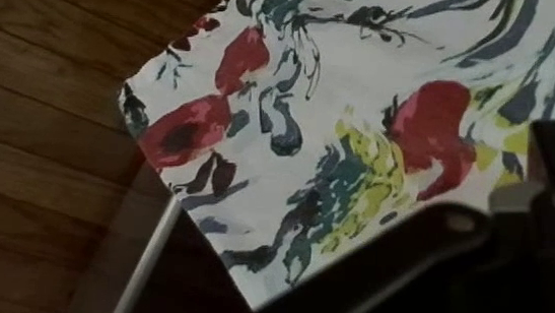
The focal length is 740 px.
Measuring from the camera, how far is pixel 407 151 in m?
0.256

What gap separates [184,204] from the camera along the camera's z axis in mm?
356

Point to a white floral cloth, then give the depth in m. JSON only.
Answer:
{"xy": [427, 49], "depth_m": 0.266}

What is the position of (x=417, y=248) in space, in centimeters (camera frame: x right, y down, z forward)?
(2.1, 1.4, 11.3)

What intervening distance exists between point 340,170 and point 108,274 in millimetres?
607

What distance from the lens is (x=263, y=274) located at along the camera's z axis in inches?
11.51

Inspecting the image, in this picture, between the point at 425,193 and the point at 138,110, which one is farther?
the point at 138,110

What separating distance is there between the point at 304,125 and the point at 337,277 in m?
0.219

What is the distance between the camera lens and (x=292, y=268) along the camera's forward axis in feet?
0.931

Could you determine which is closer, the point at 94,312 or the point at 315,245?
the point at 315,245

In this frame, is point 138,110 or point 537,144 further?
point 138,110

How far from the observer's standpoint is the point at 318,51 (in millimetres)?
330

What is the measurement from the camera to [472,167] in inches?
8.91

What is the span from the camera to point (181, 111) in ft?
1.390

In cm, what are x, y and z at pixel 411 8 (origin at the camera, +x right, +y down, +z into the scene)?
(5.5, -6.2, 30.6)

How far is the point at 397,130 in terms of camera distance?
0.859 feet

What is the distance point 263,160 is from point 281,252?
65mm

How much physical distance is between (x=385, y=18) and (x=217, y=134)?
11.8 cm
